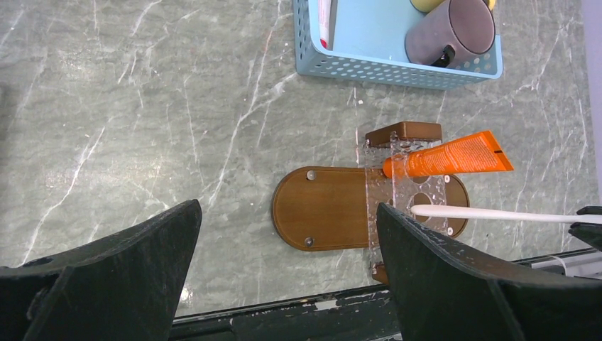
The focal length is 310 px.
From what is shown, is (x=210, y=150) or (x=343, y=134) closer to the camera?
(x=210, y=150)

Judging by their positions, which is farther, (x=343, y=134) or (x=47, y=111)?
(x=343, y=134)

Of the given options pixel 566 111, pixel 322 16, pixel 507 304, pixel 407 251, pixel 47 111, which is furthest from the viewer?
pixel 566 111

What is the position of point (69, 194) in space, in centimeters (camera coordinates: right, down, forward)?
(-22.7, 2.1, 29.8)

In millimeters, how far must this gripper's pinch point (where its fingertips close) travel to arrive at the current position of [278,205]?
201

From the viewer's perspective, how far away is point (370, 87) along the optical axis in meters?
0.442

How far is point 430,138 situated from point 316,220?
0.164 meters

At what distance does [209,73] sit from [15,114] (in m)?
0.188

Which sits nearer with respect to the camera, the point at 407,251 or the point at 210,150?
the point at 407,251

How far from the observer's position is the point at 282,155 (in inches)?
15.13

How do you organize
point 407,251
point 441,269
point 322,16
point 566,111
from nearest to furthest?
point 441,269
point 407,251
point 322,16
point 566,111

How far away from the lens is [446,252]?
8.6 centimetres

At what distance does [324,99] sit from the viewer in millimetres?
412

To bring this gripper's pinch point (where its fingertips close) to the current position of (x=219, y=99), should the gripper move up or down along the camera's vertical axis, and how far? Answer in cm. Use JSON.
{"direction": "up", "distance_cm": 10.3}

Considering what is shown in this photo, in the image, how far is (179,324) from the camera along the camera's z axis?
1.066 feet

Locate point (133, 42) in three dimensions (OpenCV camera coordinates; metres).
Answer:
(-0.180, -0.140, 0.329)

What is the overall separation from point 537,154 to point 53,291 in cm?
71.9

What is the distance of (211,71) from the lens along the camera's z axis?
1.175 ft

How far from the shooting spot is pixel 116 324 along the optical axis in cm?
8.1

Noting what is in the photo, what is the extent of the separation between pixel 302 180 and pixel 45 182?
0.258m

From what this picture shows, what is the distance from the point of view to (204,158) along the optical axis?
1.143 feet

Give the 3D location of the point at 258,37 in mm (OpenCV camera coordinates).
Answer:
(-53, -169, 383)

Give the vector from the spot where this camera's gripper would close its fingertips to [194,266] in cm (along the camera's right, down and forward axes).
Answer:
(-11.0, 8.6, 18.7)

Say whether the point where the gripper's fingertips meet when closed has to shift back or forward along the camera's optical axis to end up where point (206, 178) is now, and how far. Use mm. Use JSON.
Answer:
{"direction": "forward", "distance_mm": 199}

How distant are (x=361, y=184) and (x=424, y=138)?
0.093 metres

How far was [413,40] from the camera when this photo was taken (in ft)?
1.464

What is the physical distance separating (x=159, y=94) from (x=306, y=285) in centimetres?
28.4
